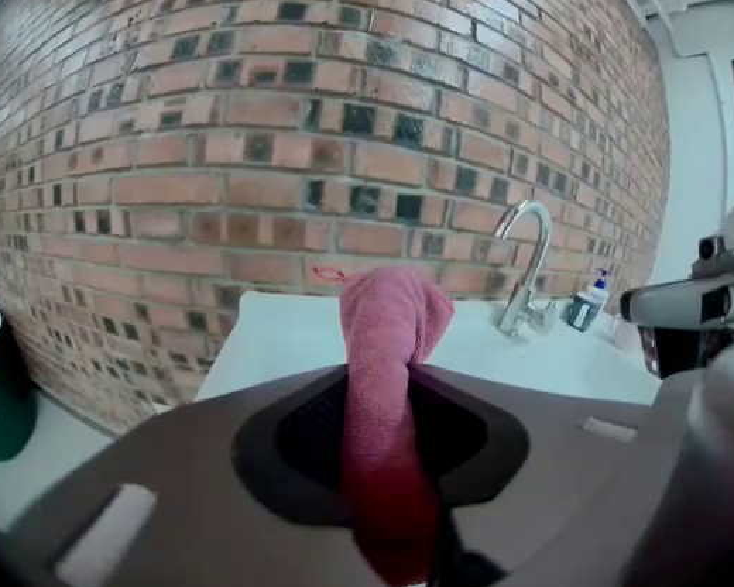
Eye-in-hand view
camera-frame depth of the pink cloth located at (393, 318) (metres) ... 0.101
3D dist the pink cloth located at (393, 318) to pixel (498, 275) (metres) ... 0.418
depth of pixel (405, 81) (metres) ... 0.228
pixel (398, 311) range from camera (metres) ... 0.103
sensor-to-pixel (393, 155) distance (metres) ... 0.281
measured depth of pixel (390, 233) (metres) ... 0.337
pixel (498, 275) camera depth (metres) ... 0.416
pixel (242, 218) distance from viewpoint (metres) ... 0.287
